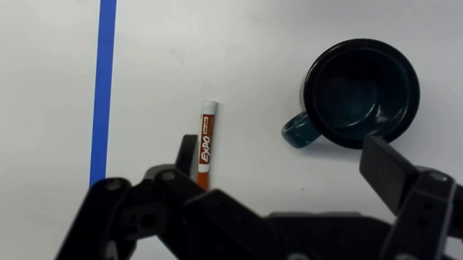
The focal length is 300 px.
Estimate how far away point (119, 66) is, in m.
0.410
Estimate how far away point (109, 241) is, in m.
0.083
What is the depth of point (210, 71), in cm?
39.1
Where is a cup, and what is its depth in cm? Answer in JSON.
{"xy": [360, 90], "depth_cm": 35.4}
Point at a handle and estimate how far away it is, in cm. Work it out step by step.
Pixel: (301, 134)
Opposite edges: (291, 119), (308, 145)
Size in pixels = sqrt((308 - 291)^2 + (145 - 119)^2) = 31 px
Real size ≈ 3.1 cm
Distance = focal length * real size / size in pixels = 300 * 3.1 / 31 = 30.0 cm
